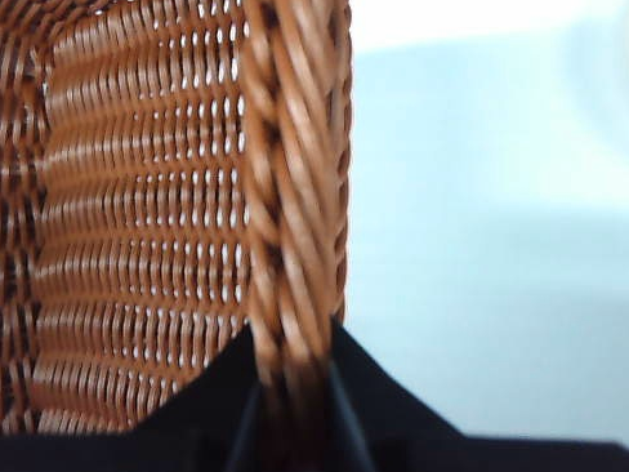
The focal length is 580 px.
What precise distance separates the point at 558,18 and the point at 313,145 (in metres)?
0.30

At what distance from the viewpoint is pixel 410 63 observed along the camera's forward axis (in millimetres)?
372

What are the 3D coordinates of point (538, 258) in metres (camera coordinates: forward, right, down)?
(0.301, 0.113, 0.011)

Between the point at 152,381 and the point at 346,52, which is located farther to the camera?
the point at 152,381

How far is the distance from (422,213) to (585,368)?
11.2cm

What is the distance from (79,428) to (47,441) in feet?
0.63

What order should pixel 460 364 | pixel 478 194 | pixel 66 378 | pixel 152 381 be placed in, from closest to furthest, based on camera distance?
pixel 152 381 → pixel 66 378 → pixel 460 364 → pixel 478 194

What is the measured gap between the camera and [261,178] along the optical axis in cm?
10.4

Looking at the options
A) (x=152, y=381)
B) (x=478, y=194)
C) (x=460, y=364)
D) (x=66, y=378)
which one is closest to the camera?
(x=152, y=381)

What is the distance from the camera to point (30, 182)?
0.25 metres

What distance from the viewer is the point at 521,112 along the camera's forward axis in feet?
1.09

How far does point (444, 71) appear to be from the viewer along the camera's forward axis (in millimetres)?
361

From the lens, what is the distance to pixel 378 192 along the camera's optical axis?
34.6 centimetres

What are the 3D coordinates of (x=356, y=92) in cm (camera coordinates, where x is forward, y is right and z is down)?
(37.9, 2.7, -9.5)

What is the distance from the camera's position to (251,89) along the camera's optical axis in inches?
4.16

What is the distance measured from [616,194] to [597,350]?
0.08m

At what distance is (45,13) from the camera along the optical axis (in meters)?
0.24

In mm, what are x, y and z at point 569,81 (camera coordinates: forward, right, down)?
(330, 143, -87)

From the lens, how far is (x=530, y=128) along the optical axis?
328 millimetres

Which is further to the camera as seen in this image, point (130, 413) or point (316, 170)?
point (130, 413)

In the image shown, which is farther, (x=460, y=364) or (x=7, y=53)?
(x=460, y=364)

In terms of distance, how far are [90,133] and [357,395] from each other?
0.607ft

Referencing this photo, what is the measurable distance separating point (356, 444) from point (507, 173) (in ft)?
0.88
